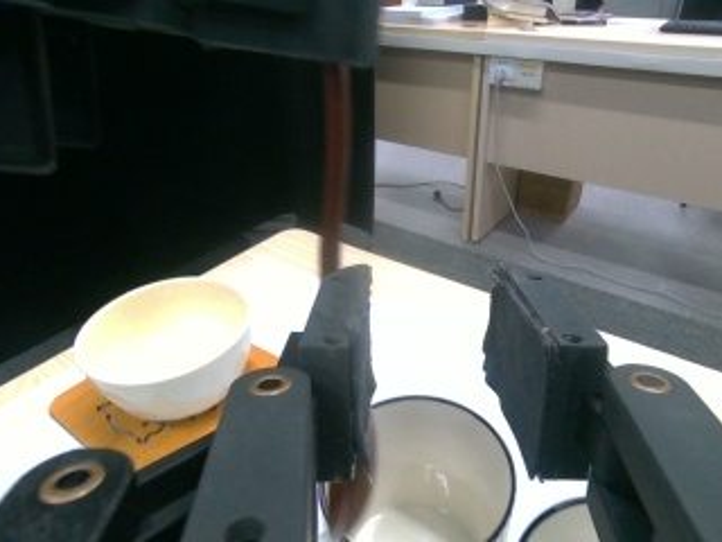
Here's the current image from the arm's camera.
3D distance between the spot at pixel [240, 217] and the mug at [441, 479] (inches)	54
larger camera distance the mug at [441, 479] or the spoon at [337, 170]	mug
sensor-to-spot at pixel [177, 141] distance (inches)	51
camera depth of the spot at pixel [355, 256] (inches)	24
